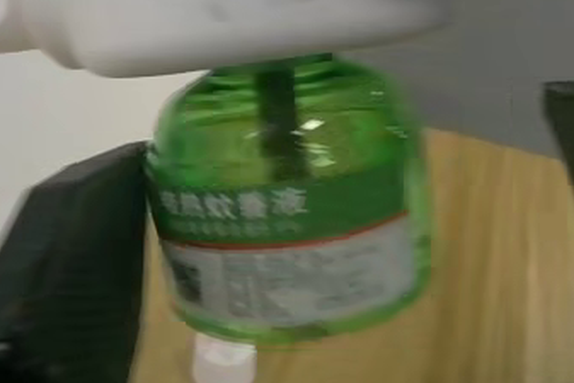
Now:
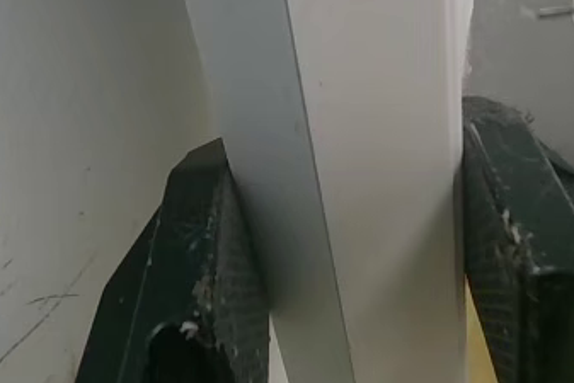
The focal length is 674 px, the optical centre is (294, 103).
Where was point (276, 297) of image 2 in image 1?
on the gripper
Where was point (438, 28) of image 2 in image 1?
moved
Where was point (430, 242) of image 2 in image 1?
moved
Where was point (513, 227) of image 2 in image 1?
on the gripper
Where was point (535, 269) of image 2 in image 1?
on the gripper
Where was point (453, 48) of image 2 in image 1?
moved
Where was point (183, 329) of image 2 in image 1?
on the gripper
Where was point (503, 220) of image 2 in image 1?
on the gripper
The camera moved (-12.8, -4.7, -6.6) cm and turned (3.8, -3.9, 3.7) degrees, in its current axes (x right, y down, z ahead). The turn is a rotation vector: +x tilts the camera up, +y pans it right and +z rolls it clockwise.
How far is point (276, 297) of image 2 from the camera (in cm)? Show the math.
Match in image 1: it moves with the camera, so can't triangulate
Estimated depth ≈ 9.0 cm
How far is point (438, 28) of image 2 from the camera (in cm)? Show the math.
Match in image 1: it moved, so can't triangulate
Estimated depth ≈ 6.6 cm
